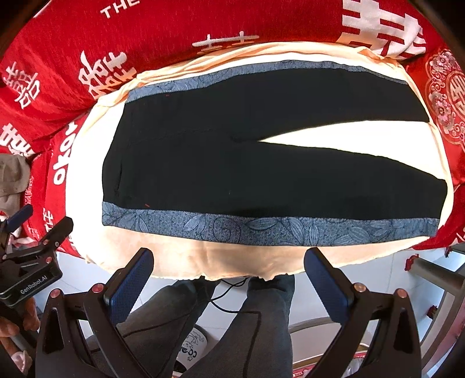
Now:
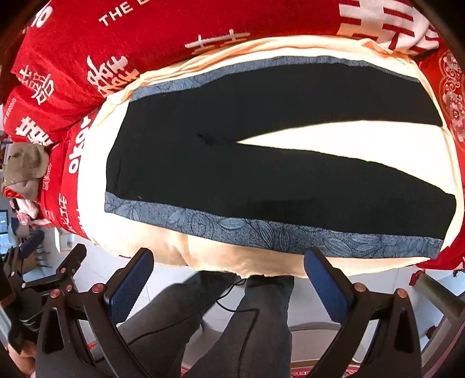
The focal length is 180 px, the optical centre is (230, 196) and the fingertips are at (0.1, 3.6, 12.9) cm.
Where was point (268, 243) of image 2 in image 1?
[299, 239]
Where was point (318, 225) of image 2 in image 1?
[341, 217]
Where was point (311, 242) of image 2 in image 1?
[337, 232]
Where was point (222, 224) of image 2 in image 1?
[251, 225]
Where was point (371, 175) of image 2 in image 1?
[378, 167]
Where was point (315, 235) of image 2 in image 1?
[340, 226]
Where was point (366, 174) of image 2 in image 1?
[374, 167]
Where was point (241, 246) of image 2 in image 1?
[271, 246]
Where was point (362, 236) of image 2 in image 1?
[378, 222]
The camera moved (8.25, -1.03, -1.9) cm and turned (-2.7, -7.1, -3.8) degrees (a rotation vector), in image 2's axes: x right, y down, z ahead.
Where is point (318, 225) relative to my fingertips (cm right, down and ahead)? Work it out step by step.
Same point in image 1: (341, 217)
Lens distortion: too large to triangulate
Estimated depth ≈ 26.0 cm
Right of the camera ≈ 14.1 cm
Down from the camera ≈ 4.6 cm
Offset = (right, down, depth) - fingertips = (14.1, 4.6, 26.0) - (0.1, 3.6, 12.9) = (14.0, 1.0, 13.1) cm
Is that point where the fingertips would close? no
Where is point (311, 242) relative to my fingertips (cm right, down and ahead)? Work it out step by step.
Same point in image 1: (337, 232)
Lens distortion: too large to triangulate
Estimated depth ≈ 26.6 cm
Right of the camera ≈ 13.3 cm
Down from the camera ≈ 7.4 cm
Offset = (right, down, depth) - fingertips = (13.3, 7.4, 26.6) - (0.1, 3.6, 12.9) = (13.2, 3.8, 13.7) cm
Is that point where the fingertips would close? no
